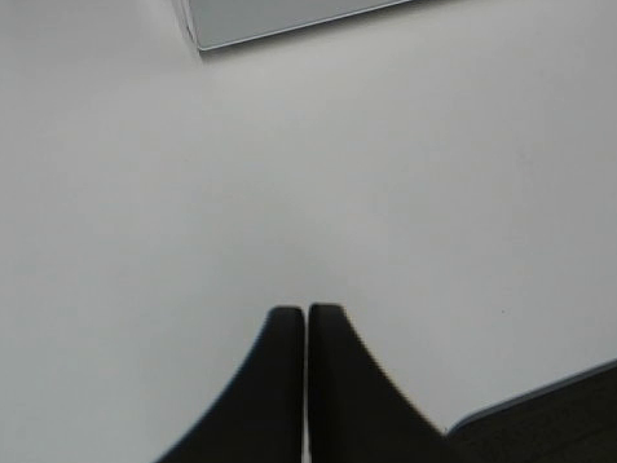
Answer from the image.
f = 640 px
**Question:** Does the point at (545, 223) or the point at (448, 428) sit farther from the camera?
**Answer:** The point at (545, 223)

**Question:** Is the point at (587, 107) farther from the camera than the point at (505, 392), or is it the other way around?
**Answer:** The point at (587, 107)

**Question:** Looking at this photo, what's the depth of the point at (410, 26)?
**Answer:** 52.1 cm

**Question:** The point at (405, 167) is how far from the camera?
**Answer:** 44.5 cm

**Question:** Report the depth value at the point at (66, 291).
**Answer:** 40.3 cm

